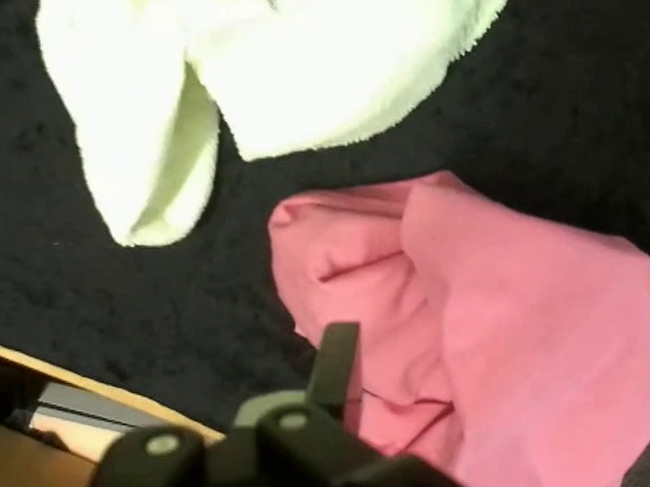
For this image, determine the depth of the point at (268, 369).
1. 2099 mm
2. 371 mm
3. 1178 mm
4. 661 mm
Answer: 2
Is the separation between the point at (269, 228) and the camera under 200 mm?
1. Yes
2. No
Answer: 2
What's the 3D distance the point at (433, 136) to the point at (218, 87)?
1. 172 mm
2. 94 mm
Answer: 2
